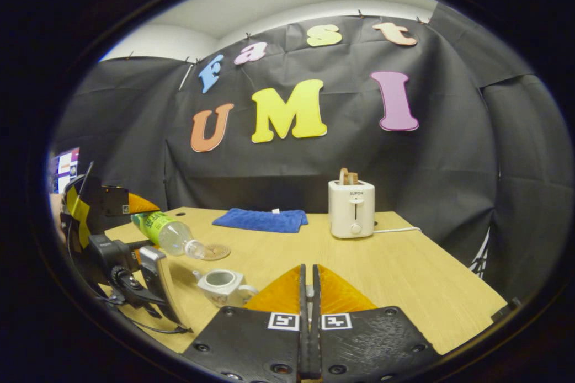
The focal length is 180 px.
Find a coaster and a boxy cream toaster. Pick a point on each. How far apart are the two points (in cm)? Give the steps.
Coaster: pixel (217, 252), depth ≈ 40.9 cm
Boxy cream toaster: pixel (352, 197), depth ≈ 47.7 cm
Offset across the image ≈ 38.7 cm
Depth offset = 47.7 - 40.9 = 6.8 cm
Distance = √(offset across the image² + depth offset²) = √(38.7² + 6.8²) = 39.3 cm
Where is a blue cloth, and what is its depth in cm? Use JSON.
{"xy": [283, 222], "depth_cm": 66.1}
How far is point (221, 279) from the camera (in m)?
0.225
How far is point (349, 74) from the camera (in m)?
0.600
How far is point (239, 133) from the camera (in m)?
0.828
